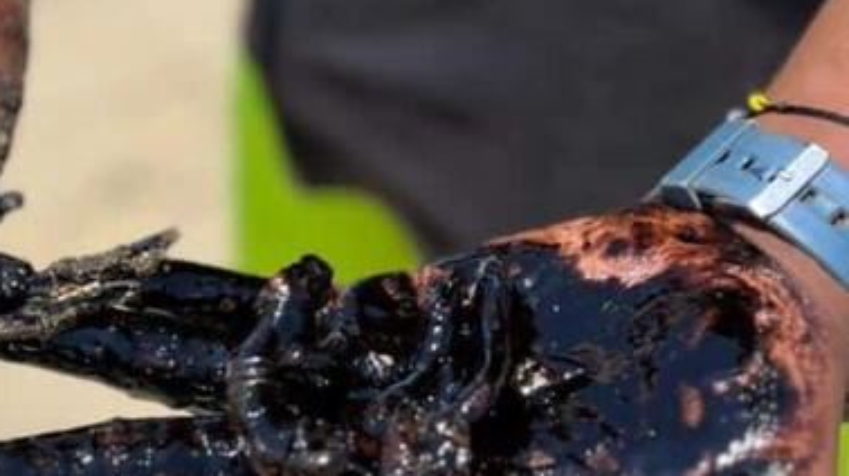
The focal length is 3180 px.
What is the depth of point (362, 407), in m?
0.786
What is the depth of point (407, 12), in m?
1.029
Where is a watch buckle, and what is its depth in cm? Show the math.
Pixel: (787, 182)
Edges: (751, 214), (823, 149)
Size in pixels = √((823 − 751)² + (214 − 149)²) = 97 px
Actual size ≈ 2.4 cm
Distance = focal length × actual size ÷ size in pixels = 3180 × 2.4 ÷ 97 = 78.7 cm
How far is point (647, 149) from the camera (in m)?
0.992
